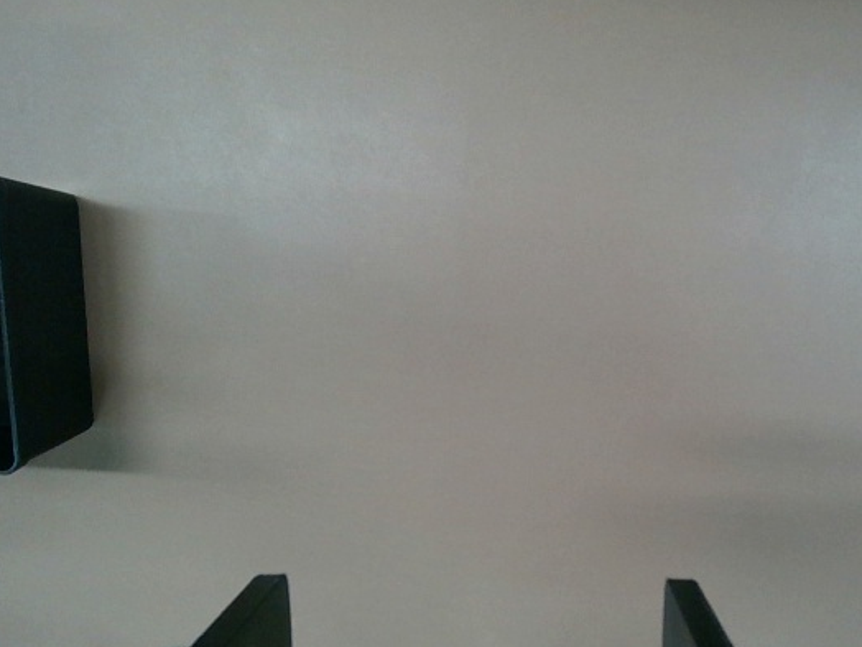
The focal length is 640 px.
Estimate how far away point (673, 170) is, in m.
0.551
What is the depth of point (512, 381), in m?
0.587
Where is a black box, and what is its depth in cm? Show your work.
Location: (45, 405)
Edge pixels: (44, 190), (44, 450)
Size in the image = 450 - 190 = 260 px
Physical size ≈ 21.7 cm
Distance from the camera = focal length × physical size / size in the image = 640 × 21.7 / 260 = 53.4 cm
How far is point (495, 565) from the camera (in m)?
0.619
